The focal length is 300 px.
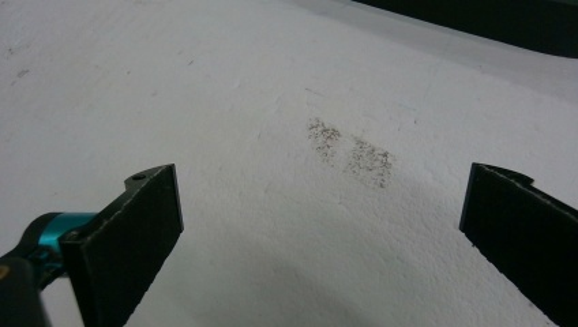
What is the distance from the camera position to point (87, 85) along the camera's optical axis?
0.203 metres

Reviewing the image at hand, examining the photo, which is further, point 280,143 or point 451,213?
point 280,143

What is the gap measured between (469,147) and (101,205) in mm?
198

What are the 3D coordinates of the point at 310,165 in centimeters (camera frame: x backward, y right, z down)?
(-15.8, 1.1, 0.1)

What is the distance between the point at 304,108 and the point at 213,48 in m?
0.085

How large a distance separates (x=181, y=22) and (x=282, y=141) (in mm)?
136

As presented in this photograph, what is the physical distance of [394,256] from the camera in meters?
0.132

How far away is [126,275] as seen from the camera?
0.218 feet

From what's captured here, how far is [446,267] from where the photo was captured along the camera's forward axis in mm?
128

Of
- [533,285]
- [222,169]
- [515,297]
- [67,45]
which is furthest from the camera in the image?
[67,45]

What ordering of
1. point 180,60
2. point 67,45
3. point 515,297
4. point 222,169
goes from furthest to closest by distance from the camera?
1. point 67,45
2. point 180,60
3. point 222,169
4. point 515,297

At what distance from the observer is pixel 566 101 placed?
0.161m

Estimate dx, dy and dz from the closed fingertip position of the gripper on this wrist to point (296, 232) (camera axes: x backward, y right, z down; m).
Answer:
(-0.030, -0.005, 0.027)

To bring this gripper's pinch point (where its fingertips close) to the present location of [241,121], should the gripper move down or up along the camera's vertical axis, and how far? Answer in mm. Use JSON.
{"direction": "up", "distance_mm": 31}

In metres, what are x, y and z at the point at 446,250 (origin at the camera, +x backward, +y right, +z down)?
(-0.131, 0.070, 0.039)

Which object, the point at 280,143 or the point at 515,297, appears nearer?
the point at 515,297

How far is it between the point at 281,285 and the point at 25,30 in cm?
28.8

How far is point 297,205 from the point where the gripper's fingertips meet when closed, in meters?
0.039

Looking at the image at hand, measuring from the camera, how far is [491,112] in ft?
0.532

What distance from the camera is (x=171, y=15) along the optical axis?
23.0 cm

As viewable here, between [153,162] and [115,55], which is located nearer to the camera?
[153,162]

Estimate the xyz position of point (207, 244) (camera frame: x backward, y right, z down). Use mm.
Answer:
(-143, -39, 40)

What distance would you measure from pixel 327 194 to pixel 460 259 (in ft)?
0.213

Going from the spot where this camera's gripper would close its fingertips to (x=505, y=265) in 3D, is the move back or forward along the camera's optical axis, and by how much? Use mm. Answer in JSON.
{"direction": "back", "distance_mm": 35}

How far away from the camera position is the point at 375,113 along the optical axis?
0.169 m

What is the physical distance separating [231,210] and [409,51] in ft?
0.486

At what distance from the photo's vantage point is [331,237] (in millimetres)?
139
